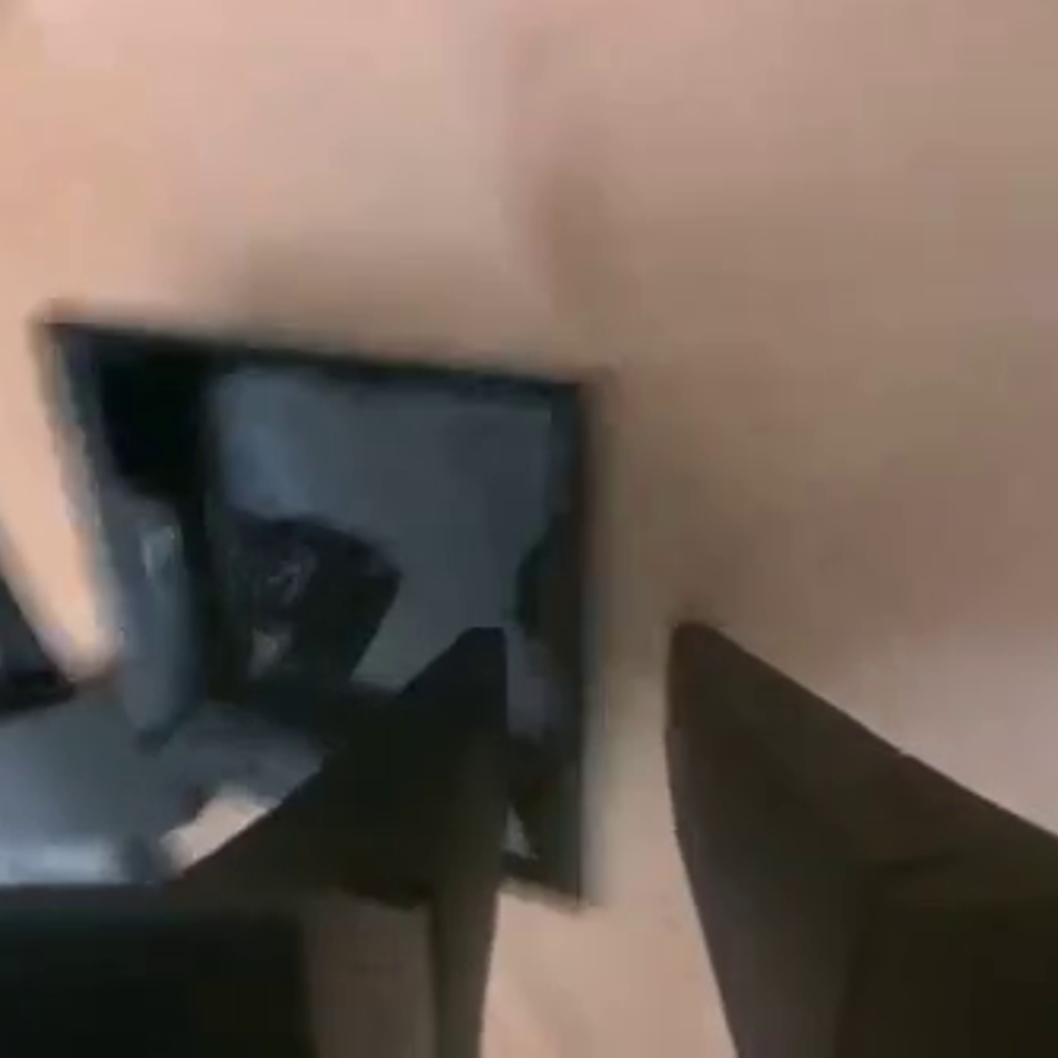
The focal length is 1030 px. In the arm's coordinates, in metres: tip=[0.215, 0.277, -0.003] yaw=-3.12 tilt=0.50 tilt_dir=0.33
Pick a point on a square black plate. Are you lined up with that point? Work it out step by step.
Square black plate: at (343, 552)
Going straight down, the gripper lands at: (590, 670)
Offset right in the image ≈ -0.023 m
Offset up in the image ≈ 0.013 m
Image right, in the arm's axes = (cos(yaw), sin(yaw)) = (cos(-3.12), sin(-3.12)) = (-1.000, -0.022)
Image up, in the arm's axes = (-sin(yaw), cos(yaw)) = (0.022, -1.000)
Move = offset right × image right + offset up × image up = -0.023 × (-1.000, -0.022) + 0.013 × (0.022, -1.000) = (0.023, -0.012) m
New position = tip + move = (0.215, 0.277) + (0.023, -0.012) = (0.238, 0.265) m
Length of the move = √(0.023² + (-0.012)²) = 0.026 m
Lined up (within 0.02 m)? 0.026 ≥ 0.02, so no
